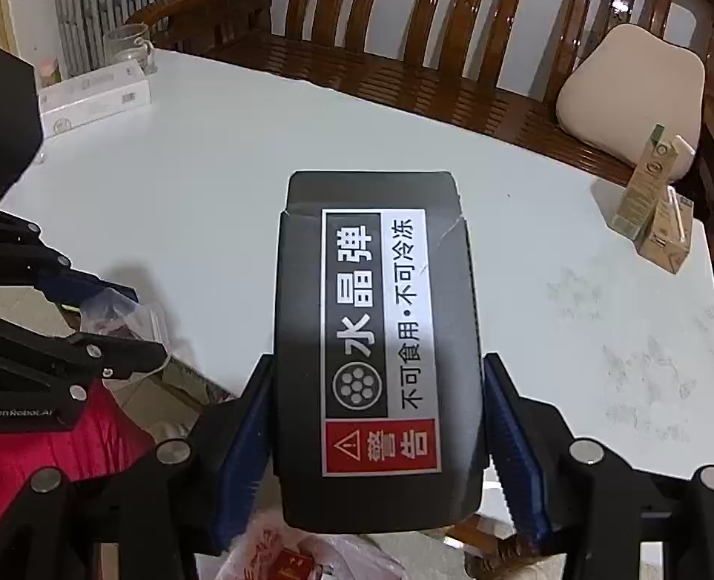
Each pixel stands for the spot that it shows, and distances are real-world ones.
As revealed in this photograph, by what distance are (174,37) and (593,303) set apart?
1.33 meters

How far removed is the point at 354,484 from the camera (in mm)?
93

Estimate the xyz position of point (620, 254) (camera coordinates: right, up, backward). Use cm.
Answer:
(29.2, 3.6, -44.6)

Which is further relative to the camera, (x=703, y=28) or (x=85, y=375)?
(x=703, y=28)

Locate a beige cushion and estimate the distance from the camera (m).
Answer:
(632, 93), 0.934 m

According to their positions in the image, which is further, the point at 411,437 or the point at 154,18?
the point at 154,18

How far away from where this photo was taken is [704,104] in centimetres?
85.2

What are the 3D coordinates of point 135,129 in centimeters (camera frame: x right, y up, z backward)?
(-31.6, 21.9, -56.0)

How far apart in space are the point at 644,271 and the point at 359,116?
1.390 feet

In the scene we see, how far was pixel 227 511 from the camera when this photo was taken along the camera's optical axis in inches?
2.76

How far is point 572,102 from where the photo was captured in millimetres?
1029

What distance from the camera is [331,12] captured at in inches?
52.85

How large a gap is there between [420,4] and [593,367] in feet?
4.26

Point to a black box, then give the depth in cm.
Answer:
(379, 348), 10.2 cm

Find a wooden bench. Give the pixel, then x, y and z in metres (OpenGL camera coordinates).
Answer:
[457,22], at (0.297, 0.801, -1.181)

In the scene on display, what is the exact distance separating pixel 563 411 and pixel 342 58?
1341 mm

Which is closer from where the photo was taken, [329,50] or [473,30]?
[473,30]

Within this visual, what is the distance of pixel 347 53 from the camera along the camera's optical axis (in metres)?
1.37

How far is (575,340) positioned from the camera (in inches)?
14.54

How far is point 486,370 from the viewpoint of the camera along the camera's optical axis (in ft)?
0.34
